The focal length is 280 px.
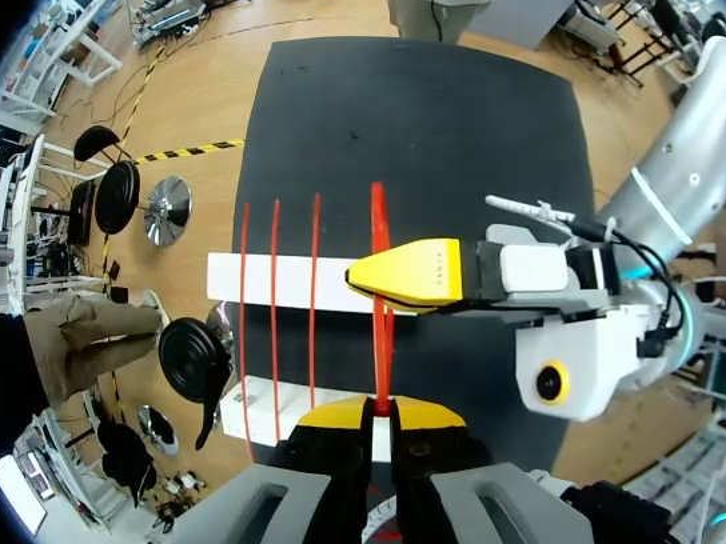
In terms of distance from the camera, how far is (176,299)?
1.259 m

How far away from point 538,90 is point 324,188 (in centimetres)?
50.0

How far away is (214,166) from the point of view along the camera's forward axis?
4.047 feet

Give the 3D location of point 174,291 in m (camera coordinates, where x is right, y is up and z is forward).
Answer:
(-1.006, -0.098, 1.259)

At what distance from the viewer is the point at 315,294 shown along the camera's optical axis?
0.336m

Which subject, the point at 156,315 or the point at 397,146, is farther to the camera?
the point at 156,315

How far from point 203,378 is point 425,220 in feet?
2.913

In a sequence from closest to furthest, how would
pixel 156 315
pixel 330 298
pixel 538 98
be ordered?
pixel 330 298
pixel 538 98
pixel 156 315

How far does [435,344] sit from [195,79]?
1944 millimetres

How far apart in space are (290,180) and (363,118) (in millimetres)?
165

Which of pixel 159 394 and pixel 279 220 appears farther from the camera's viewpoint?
pixel 159 394

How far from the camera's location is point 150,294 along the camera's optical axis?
124.2cm

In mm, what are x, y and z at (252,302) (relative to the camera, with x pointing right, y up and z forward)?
(-140, -37, 338)

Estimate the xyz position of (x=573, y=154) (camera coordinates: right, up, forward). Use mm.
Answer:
(425, 248, 424)

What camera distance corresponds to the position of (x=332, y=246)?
443 mm

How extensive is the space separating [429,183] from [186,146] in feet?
4.827

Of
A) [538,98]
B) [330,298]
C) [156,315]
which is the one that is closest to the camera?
[330,298]

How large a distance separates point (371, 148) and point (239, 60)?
1519 millimetres

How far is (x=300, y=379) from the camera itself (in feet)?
1.479

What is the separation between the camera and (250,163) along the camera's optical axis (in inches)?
17.43

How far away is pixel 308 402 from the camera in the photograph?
396 millimetres

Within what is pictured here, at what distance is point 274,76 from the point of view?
43.8 cm

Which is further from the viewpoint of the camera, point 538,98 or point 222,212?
point 222,212
